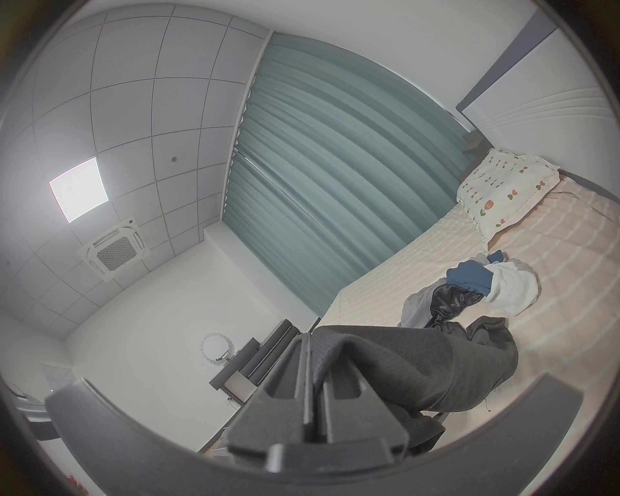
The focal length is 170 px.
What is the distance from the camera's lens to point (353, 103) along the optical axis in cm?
117.0

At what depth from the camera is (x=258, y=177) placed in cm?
218.6

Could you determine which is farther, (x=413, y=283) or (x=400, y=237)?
(x=400, y=237)

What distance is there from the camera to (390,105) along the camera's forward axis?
104.0cm

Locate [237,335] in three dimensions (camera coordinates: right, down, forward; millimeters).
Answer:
(-1266, 1528, 2588)

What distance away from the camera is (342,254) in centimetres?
208.3

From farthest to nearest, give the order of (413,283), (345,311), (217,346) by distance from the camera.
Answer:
(217,346), (345,311), (413,283)

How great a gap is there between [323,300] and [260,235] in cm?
155.7

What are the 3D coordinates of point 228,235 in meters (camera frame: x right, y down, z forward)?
(-1.651, -0.260, 3.201)

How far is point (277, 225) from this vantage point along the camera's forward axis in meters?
2.462

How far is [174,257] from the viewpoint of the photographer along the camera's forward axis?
9.062ft

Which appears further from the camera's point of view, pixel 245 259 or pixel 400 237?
pixel 245 259

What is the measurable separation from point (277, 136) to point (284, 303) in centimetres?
265.0

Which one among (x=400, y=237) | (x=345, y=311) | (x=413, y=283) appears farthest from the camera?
(x=400, y=237)

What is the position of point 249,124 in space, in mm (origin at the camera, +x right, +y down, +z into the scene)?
(-790, -1624, 1818)

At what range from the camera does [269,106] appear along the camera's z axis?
1.553 m

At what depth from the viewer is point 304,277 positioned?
273.7cm

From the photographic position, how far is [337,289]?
244.8cm

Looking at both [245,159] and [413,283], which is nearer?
[413,283]

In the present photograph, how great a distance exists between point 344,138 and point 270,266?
248.2 centimetres

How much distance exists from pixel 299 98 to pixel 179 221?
2.505m

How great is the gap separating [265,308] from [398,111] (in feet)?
11.315

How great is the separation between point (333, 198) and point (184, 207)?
7.472ft
